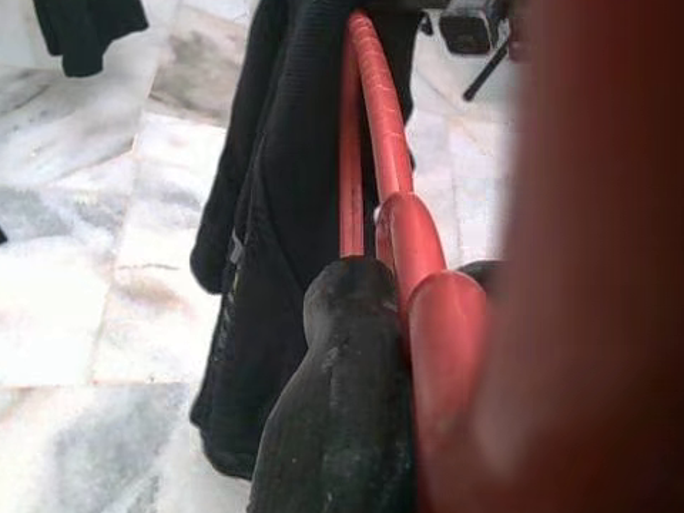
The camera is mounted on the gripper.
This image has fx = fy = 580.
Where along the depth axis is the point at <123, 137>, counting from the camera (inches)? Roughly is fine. ~42 in
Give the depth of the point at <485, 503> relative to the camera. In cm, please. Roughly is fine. ~6 cm
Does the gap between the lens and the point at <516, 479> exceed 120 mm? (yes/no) no
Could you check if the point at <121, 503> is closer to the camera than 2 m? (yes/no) yes
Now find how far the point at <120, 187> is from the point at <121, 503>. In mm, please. ~510 mm
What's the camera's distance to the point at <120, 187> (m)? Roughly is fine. ~1.01 m
